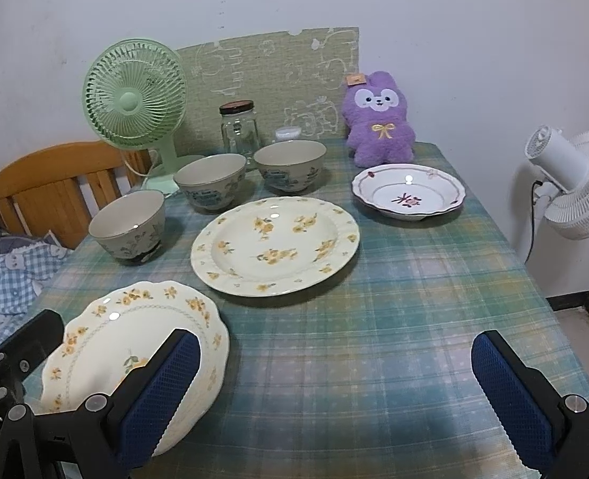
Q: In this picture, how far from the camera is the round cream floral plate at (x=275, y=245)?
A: Depth: 0.436 m.
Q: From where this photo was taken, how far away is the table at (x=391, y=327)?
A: Roughly 0.305 m.
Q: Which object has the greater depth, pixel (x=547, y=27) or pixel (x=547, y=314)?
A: Pixel (x=547, y=27) is further.
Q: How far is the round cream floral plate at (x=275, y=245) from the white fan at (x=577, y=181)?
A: That's roughly 0.674 m.
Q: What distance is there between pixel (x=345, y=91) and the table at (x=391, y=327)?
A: That's roughly 0.576 m.
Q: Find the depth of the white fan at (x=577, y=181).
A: The white fan at (x=577, y=181) sits about 0.523 m away.
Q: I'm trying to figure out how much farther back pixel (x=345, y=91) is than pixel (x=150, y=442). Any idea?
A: 0.620 m behind.
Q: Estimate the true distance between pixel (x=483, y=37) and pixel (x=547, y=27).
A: Around 0.203 m.
